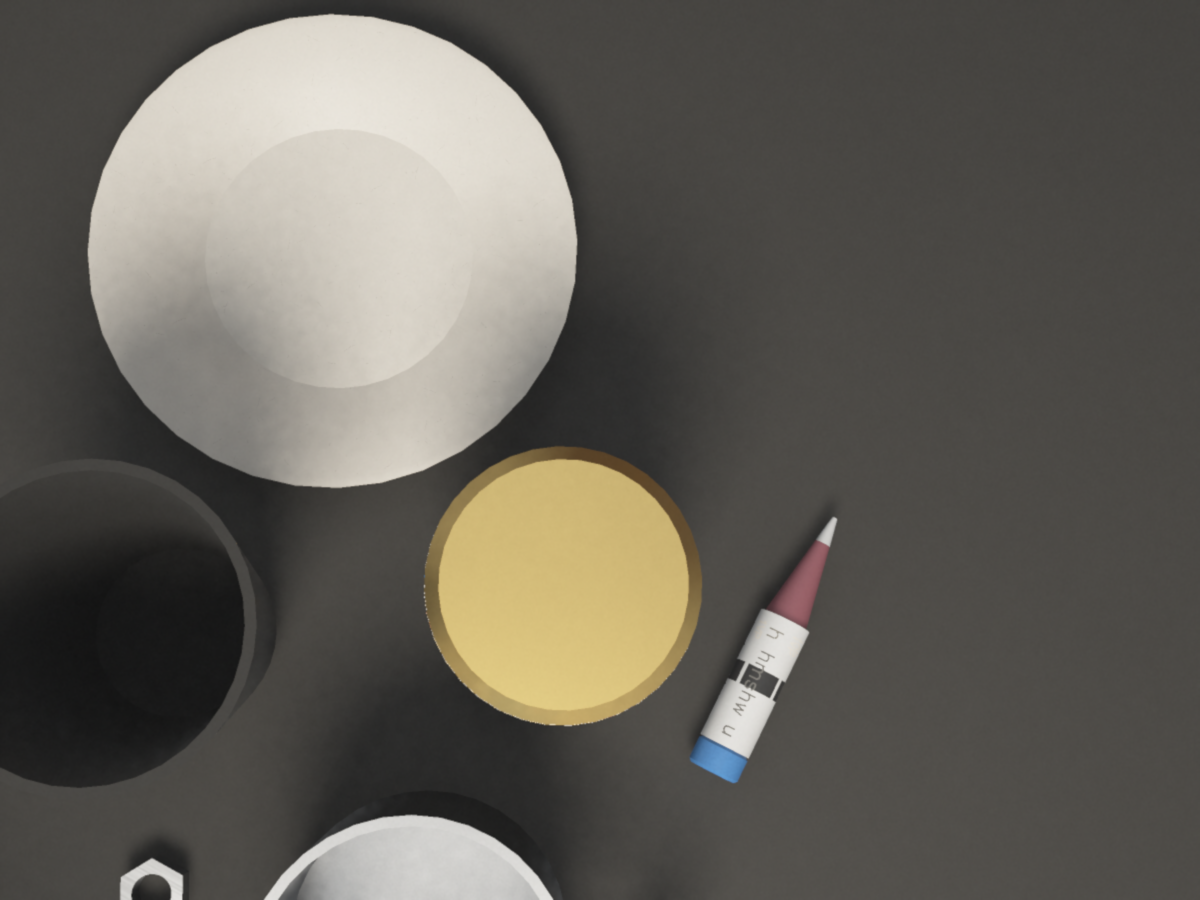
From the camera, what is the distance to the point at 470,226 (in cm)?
52.4

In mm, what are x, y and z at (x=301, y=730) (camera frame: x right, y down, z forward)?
(-98, 92, 504)

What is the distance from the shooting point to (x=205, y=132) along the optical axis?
1.695 ft

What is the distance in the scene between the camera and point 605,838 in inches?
19.84

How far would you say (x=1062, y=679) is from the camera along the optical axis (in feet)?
1.70

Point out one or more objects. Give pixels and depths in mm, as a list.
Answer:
- marker [762, 668]: 496 mm
- plate [332, 251]: 521 mm

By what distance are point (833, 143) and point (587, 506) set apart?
0.20 meters

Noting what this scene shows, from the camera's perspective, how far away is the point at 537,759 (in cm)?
50.6

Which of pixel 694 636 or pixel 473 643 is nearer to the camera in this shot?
pixel 473 643

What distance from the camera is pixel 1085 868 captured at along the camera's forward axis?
1.674 feet

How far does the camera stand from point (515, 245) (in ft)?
1.70

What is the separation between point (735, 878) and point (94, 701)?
0.21 metres

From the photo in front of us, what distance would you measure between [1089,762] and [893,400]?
0.14 m

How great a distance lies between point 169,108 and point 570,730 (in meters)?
0.25

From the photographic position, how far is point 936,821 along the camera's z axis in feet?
1.67

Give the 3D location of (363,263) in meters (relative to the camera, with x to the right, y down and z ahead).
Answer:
(-0.080, -0.063, 0.521)

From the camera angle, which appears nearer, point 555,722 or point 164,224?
point 555,722

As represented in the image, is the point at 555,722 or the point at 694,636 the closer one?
the point at 555,722
